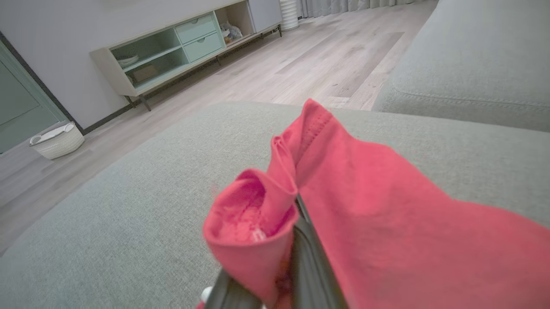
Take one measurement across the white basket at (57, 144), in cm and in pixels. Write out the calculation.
Actual span ≈ 20.7 cm
Endpoints: (52, 129), (62, 155)
Span in the image = √((62 - 52)² + (155 - 129)²) = 28 px
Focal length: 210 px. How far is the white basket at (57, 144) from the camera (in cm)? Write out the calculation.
Depth = focal length × actual span / span in the image = 210 × 20.7 / 28 = 155.2 cm
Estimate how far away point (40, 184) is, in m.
1.283
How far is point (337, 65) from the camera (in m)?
1.474
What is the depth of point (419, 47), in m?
0.479
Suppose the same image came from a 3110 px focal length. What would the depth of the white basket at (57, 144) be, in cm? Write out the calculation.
Depth = focal length × actual span / span in the image = 3110 × 20.7 / 28 = 2299.2 cm
